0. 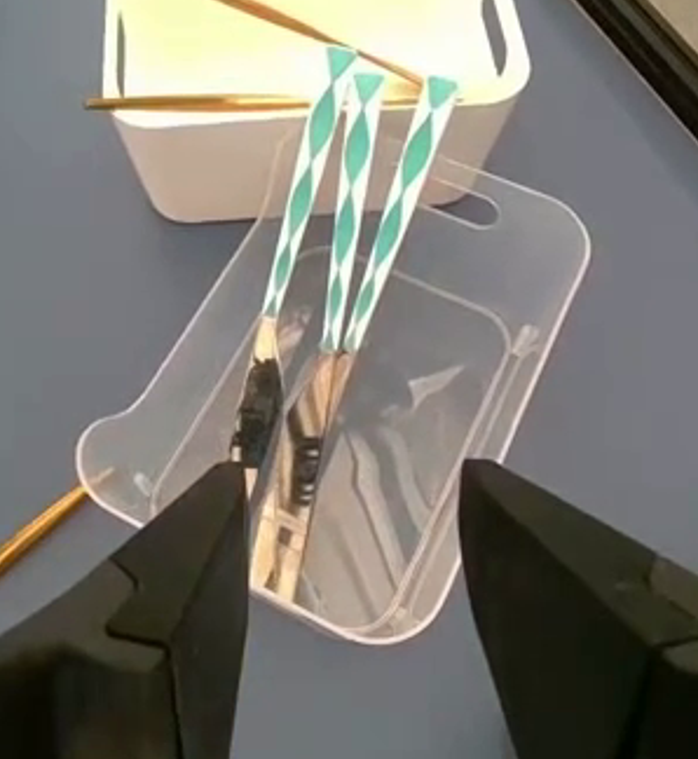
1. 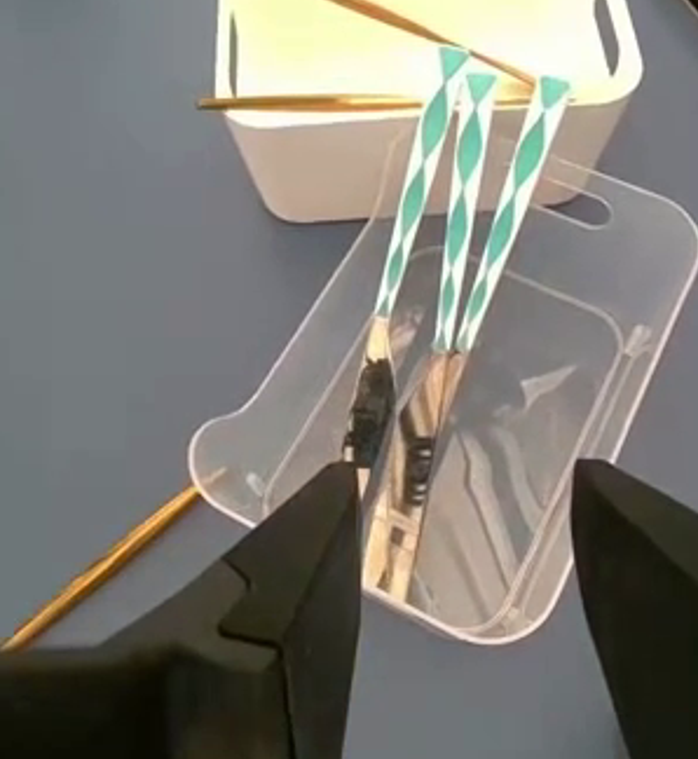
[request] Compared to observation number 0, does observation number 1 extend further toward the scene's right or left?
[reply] Left.
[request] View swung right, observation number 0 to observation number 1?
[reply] No.
